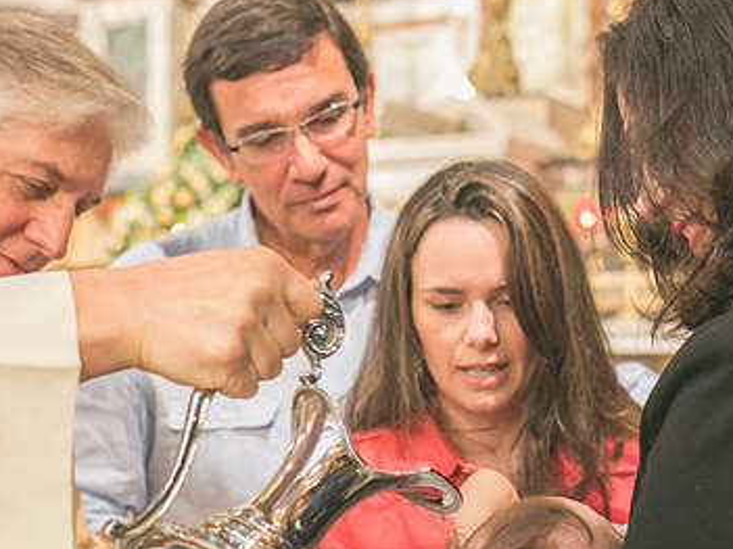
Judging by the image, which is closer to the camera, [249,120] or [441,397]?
[441,397]

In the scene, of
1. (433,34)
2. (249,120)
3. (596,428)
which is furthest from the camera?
(433,34)

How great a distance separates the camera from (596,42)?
4.71ft

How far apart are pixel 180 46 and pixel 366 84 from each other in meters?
5.14

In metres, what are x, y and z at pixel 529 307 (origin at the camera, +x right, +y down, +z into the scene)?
(0.29, 0.06, 2.14)

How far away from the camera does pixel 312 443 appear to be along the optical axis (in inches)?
44.8

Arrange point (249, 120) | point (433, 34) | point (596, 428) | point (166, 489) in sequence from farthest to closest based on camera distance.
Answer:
1. point (433, 34)
2. point (249, 120)
3. point (596, 428)
4. point (166, 489)

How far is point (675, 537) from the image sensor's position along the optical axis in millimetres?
1061

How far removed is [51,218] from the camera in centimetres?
183

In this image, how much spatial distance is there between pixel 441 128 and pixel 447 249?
408cm

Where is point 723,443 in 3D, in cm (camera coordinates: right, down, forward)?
(31, 15, 104)

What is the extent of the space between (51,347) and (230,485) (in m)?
1.37

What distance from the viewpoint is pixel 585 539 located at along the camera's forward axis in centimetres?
123

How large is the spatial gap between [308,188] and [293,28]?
0.35m

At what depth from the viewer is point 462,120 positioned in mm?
5959

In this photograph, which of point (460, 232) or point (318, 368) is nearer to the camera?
point (318, 368)

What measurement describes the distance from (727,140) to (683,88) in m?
0.08

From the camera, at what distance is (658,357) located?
398 cm

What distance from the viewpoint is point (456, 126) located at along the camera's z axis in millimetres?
6025

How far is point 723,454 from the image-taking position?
1043 mm

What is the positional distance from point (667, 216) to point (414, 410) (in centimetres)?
100

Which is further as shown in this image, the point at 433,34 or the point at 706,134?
the point at 433,34

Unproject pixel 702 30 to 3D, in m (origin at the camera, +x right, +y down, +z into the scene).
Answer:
(0.35, -0.25, 1.24)
